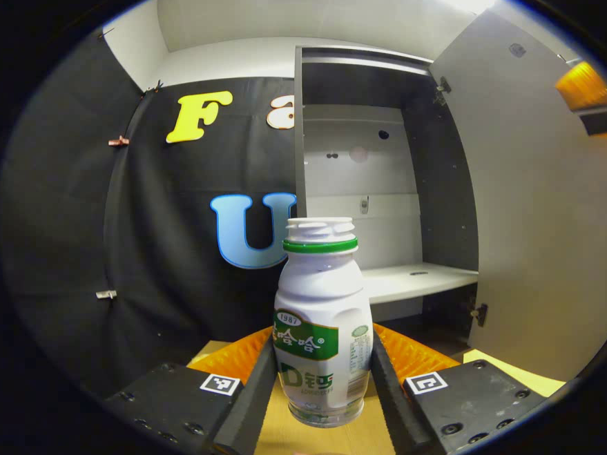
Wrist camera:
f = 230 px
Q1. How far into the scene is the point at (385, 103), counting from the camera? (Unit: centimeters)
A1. 60.6 centimeters

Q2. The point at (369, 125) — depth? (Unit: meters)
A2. 0.634 meters

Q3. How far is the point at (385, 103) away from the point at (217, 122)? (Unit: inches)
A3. 26.2 inches

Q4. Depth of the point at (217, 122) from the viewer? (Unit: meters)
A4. 0.783 meters

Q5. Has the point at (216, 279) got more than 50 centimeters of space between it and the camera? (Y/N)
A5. Y

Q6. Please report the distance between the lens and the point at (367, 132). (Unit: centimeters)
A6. 63.2 centimeters

